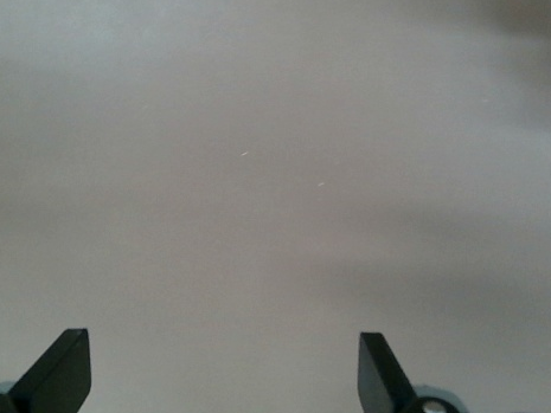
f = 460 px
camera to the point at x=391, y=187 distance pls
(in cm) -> 55.9 cm
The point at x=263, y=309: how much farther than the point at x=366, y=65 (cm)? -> 8.2 cm
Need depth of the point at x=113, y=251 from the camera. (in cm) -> 58.8 cm
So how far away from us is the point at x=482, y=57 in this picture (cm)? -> 51.8 cm
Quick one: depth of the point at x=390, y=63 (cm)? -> 52.2 cm
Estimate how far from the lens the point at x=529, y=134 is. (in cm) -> 53.9 cm
